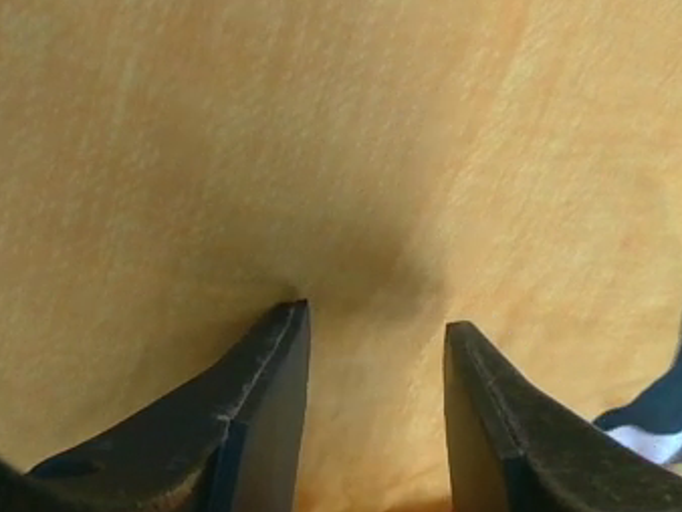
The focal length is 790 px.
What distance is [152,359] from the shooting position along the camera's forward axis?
14.5 centimetres

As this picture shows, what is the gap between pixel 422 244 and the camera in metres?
0.155

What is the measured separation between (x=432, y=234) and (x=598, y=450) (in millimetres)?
77

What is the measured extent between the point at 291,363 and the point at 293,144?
0.120ft

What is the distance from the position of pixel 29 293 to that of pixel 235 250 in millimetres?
34

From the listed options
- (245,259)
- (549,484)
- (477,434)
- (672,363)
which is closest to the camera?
(549,484)

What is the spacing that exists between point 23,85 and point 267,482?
0.204 feet

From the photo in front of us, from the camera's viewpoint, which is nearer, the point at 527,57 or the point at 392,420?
the point at 527,57

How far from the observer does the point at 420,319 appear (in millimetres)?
166

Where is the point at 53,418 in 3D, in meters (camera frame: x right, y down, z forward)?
(-0.050, 0.028, 0.141)

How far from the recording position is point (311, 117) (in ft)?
0.430

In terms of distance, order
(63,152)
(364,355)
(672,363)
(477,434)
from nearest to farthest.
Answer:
(477,434), (63,152), (364,355), (672,363)

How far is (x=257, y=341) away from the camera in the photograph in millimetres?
122

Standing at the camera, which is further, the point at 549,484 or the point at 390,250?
the point at 390,250

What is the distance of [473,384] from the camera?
0.342ft

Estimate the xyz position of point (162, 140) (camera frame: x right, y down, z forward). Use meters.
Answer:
(-0.028, -0.018, 0.123)

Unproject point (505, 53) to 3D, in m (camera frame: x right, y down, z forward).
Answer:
(0.030, -0.037, 0.141)

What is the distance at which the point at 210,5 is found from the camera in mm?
113

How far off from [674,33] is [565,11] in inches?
1.29

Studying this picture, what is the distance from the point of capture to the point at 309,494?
17.4 centimetres

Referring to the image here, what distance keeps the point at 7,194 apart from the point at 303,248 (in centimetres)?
5.1

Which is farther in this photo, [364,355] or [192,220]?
[364,355]

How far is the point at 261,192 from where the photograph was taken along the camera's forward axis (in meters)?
0.135
